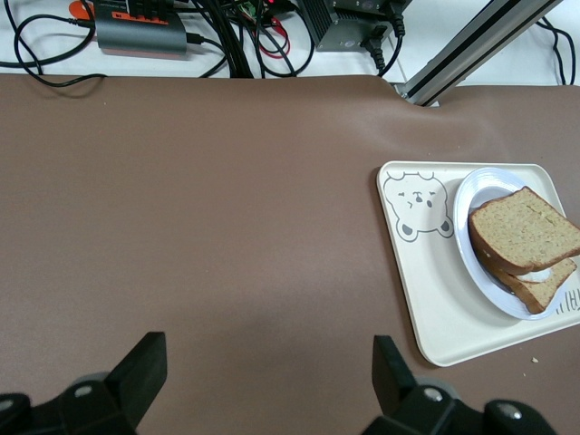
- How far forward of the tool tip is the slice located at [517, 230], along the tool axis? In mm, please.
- approximately 302 mm
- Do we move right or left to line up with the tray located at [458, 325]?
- right
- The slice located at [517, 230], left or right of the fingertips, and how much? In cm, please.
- right by 30.7 cm
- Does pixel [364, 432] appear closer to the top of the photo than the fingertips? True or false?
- false
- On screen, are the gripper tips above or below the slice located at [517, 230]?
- below
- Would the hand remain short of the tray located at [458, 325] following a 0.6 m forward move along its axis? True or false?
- false
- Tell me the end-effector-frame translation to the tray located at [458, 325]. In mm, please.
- right by 222 mm, down by 97 mm and forward by 278 mm
